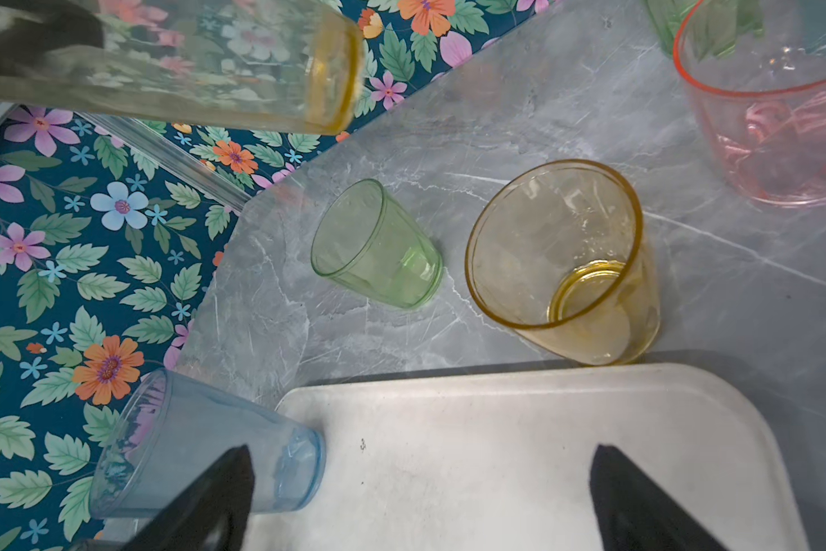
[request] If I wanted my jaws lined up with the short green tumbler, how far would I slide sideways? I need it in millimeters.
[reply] 29mm to the left
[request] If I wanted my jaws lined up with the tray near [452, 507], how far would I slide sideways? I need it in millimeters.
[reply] 23mm to the right
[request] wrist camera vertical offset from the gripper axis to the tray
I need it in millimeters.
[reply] 152mm down
